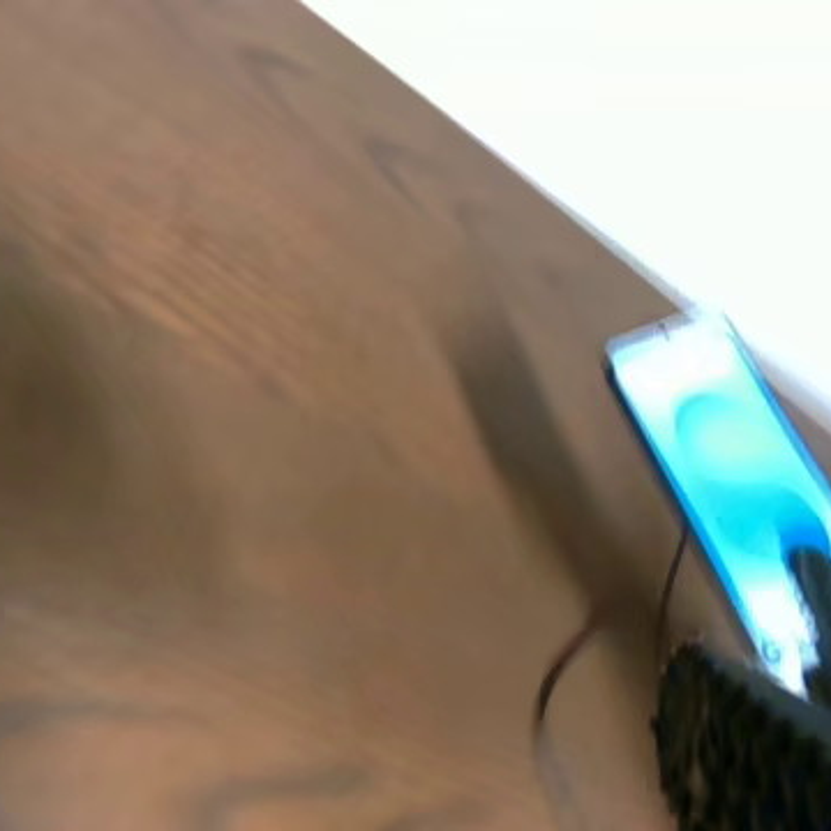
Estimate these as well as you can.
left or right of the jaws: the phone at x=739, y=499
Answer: Right
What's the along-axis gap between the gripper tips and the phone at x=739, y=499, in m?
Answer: 0.223 metres
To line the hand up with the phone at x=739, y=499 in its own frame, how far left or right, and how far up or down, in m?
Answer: Right 0.201 metres; down 0.114 metres
